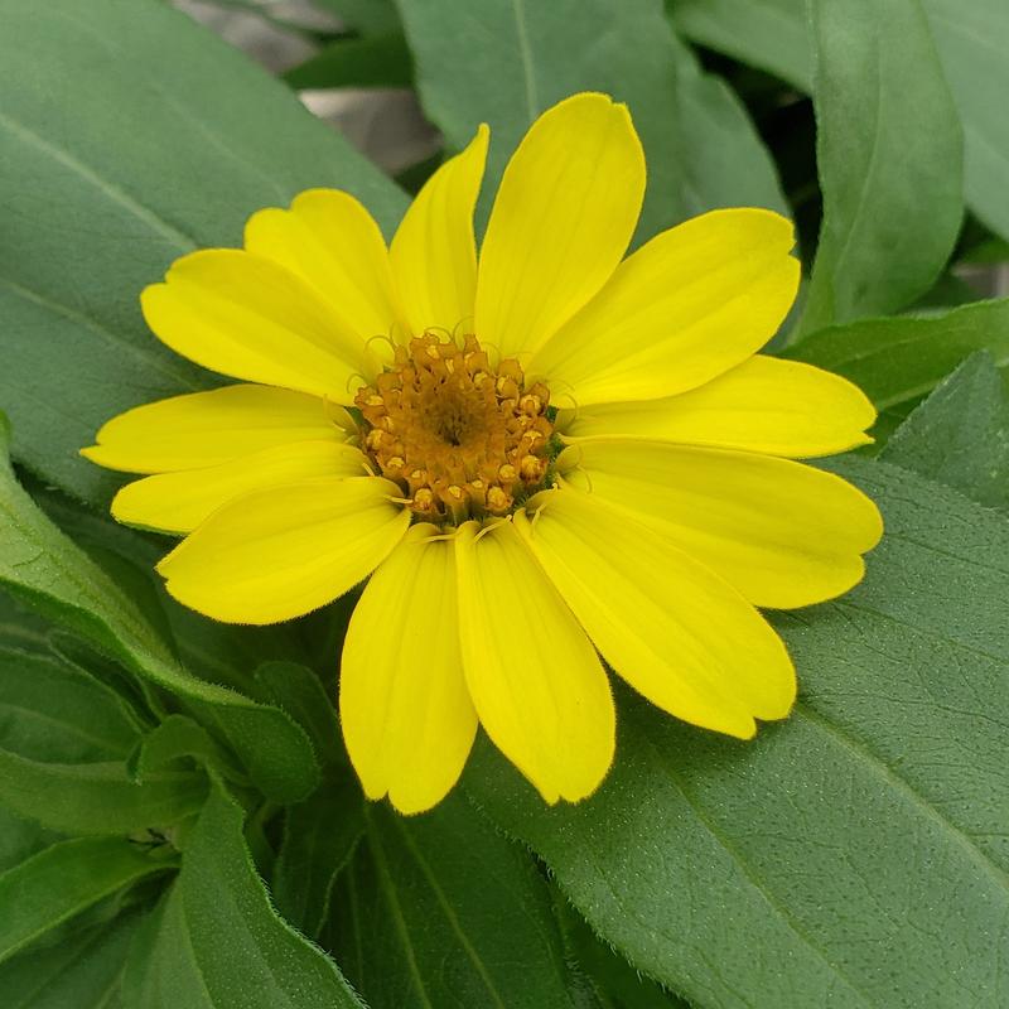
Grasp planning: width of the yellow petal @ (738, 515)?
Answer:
about 0.8 cm
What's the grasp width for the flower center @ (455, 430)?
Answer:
about 1.4 cm
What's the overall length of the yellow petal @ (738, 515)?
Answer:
about 2.1 cm
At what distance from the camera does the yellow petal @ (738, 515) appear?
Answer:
about 11.2 cm
